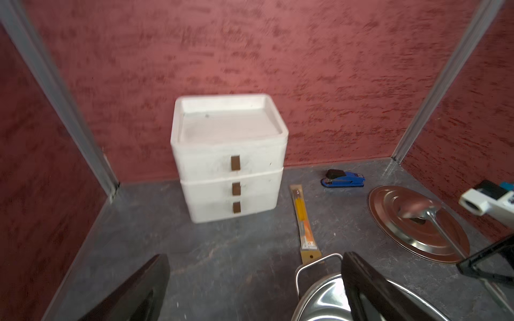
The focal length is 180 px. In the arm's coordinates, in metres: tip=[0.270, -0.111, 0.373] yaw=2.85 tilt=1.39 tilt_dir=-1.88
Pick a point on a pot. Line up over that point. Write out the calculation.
Pot: pixel (319, 302)
Spot straight below the gripper: below the picture
Error right in the picture ≈ 0.117 m
Error up in the picture ≈ 0.056 m
Picture right, in the arm's axes = (cos(yaw), sin(yaw)) = (cos(2.85), sin(2.85)) = (-0.958, 0.287)
Picture up, in the arm's axes = (-sin(yaw), cos(yaw)) = (-0.287, -0.958)
Move = error right × picture right + error up × picture up = 0.117 × (-0.958, 0.287) + 0.056 × (-0.287, -0.958) = (-0.128, -0.020) m
Target = tip + move = (0.270, -0.111) + (-0.128, -0.020) = (0.142, -0.131) m
Distance to move = √((-0.128)² + (-0.020)²) = 0.130 m
Lined up before moving (within 0.02 m)? 0.130 ≥ 0.02, so no
